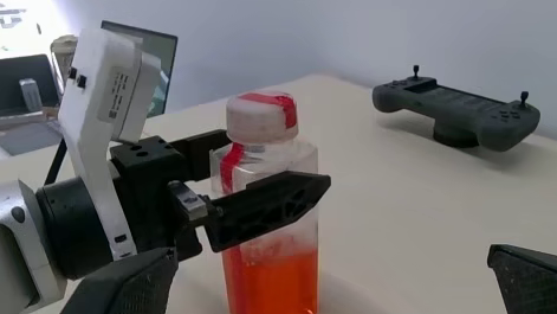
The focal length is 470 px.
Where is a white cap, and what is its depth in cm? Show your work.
Pixel: (260, 116)
Edge pixels: (227, 117), (296, 117)
Size in the image = 296 − 227 = 69 px
Real size ≈ 3.5 cm
Distance from the camera = focal length × real size / size in the image = 470 × 3.5 / 69 = 23.8 cm
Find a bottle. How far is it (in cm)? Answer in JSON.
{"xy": [271, 270], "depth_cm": 26.7}
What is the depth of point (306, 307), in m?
0.304
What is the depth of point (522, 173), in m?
0.517
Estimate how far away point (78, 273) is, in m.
0.216
